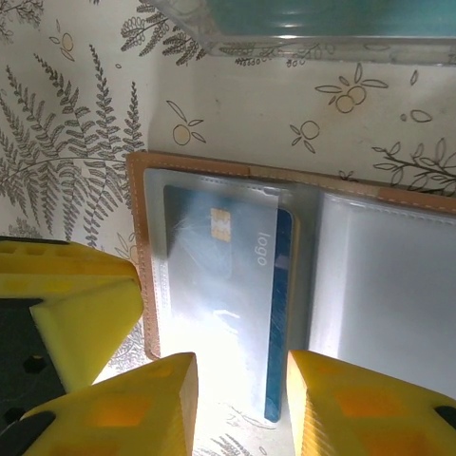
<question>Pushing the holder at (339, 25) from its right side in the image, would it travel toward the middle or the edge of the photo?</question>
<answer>the middle</answer>
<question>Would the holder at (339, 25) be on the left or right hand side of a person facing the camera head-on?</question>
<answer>left</answer>
